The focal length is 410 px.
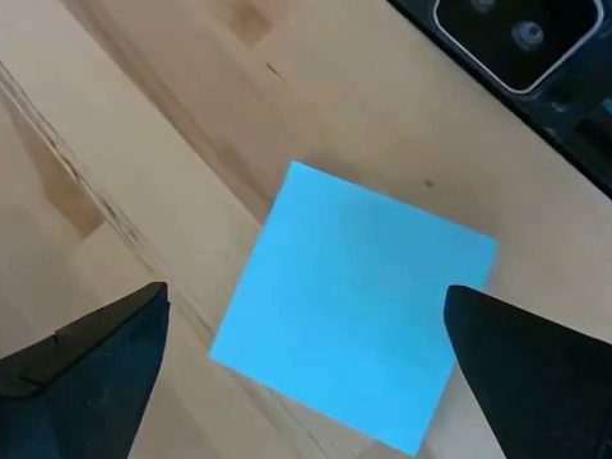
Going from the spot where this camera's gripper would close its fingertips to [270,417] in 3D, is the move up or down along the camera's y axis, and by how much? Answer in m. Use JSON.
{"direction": "down", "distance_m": 0.045}

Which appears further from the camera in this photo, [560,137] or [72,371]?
[560,137]

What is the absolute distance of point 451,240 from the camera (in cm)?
14.0

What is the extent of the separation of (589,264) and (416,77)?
0.285 ft

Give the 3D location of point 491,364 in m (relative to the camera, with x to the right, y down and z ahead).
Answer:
(0.040, 0.029, 0.091)

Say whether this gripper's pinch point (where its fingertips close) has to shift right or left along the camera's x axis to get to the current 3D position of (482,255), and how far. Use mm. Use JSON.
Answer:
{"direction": "right", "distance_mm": 54}

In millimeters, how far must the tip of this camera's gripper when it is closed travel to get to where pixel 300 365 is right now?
39

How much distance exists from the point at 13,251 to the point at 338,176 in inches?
5.20

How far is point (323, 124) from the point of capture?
0.155 m

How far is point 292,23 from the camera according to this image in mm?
162

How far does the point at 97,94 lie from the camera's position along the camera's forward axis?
6.46 inches

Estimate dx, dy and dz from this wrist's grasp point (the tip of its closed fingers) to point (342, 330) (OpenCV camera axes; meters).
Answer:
(0.009, 0.014, 0.029)

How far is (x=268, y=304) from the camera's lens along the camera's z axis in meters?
0.142

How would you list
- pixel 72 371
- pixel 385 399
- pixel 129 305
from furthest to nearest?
pixel 385 399, pixel 129 305, pixel 72 371

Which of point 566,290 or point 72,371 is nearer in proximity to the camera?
point 72,371

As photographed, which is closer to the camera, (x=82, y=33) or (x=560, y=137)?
(x=560, y=137)

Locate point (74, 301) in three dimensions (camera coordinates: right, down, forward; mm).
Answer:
(-89, 28, 152)

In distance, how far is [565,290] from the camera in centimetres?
14.0

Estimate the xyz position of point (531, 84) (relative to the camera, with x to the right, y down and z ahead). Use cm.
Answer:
(7.0, -4.5, 13.3)

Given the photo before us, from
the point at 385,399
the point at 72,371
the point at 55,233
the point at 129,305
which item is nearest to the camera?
the point at 72,371

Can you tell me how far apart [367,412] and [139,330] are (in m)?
0.085

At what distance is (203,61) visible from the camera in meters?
0.162

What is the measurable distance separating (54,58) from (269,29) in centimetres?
9.3

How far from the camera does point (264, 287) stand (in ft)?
0.469

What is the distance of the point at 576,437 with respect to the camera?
70mm

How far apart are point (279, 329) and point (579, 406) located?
90 mm

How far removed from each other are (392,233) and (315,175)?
0.033 m
